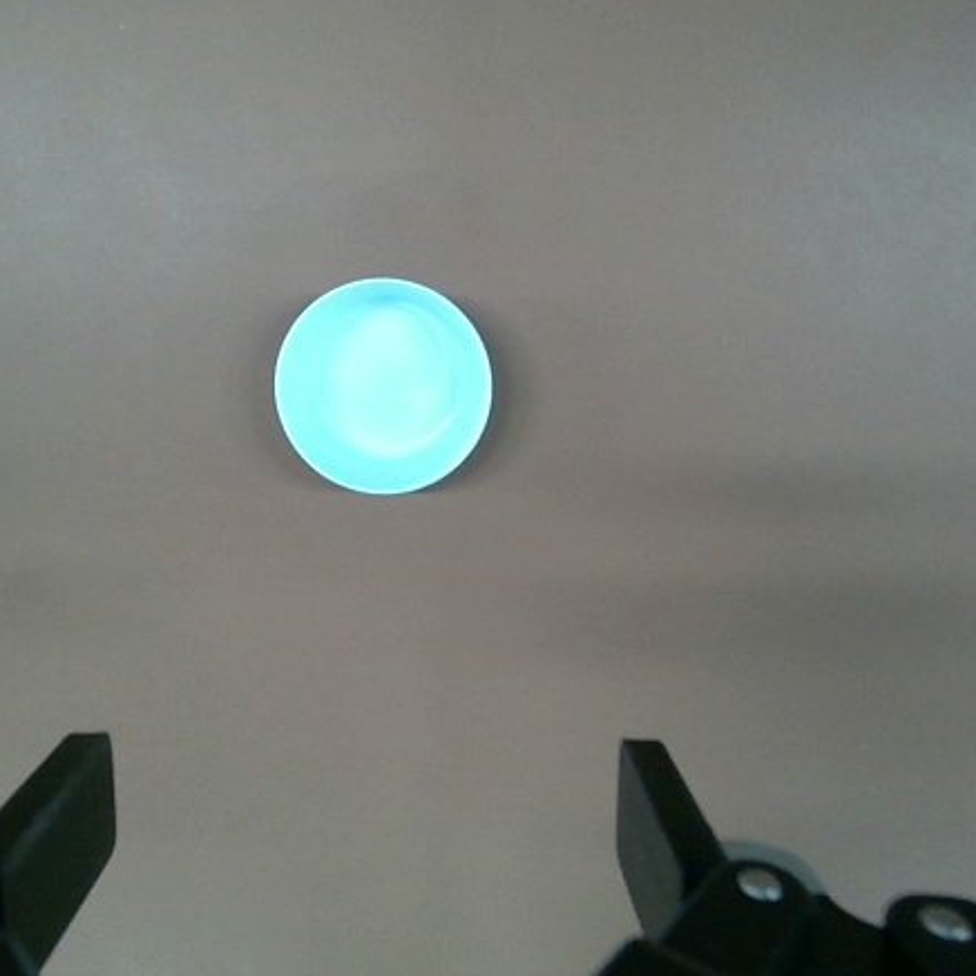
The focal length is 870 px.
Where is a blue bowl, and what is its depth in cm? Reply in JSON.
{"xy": [385, 367], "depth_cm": 51.0}
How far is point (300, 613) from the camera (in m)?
0.542
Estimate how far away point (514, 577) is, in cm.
53.3
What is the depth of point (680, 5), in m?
0.476
